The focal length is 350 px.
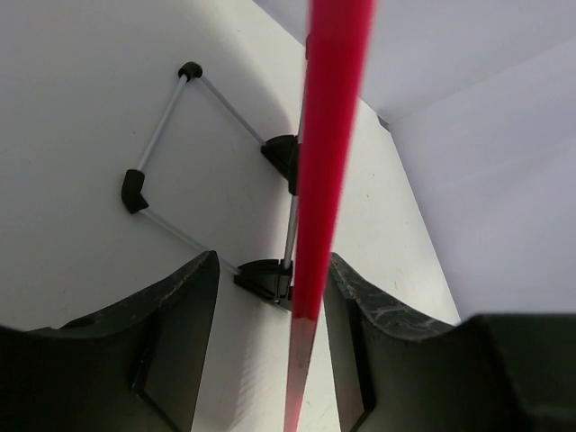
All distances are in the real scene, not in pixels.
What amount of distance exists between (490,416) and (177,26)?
34.1 cm

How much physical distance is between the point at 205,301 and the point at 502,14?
846 mm

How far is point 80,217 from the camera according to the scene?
0.568 feet

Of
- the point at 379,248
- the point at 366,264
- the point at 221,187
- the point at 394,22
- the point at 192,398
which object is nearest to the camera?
the point at 192,398

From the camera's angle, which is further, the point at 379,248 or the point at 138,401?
the point at 379,248

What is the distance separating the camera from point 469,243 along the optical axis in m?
1.01

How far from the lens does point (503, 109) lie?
958mm

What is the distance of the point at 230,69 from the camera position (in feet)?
1.16

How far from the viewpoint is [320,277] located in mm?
67

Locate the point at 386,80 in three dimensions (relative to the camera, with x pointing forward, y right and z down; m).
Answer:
(0.821, 0.246, -0.324)

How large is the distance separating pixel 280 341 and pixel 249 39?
0.35 meters

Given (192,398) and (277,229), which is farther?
(277,229)

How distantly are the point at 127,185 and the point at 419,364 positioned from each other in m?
0.19

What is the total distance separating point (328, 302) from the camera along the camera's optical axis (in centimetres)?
12.4

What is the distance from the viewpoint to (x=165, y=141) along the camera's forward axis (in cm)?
24.1

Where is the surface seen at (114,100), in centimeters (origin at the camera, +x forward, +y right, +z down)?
(21.6, -10.2, -7.3)

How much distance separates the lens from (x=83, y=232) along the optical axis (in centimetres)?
17.2

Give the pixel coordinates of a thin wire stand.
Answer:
(161, 127)
